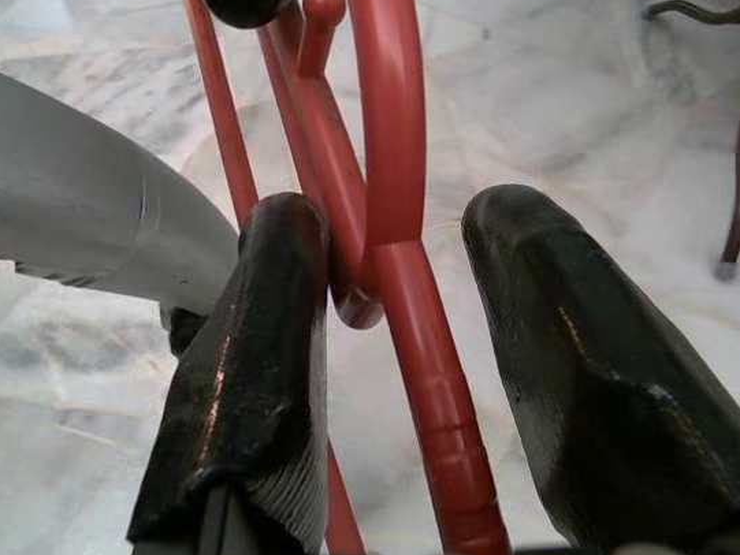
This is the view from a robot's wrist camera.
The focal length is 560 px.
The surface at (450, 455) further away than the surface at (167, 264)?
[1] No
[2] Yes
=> 1
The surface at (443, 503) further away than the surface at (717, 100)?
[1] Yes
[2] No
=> 2
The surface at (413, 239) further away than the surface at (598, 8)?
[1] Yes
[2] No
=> 2
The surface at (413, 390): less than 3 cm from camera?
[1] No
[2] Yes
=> 1
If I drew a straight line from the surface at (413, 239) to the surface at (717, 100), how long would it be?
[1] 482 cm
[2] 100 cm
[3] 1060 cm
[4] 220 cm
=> 2
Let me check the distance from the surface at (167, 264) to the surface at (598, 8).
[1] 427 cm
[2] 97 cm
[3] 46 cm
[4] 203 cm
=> 2
